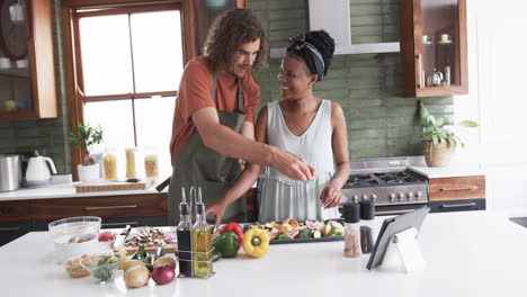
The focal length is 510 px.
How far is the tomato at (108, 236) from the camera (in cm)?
200.6
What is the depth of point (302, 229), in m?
1.97
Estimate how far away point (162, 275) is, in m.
1.56
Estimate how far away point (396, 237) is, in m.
1.59
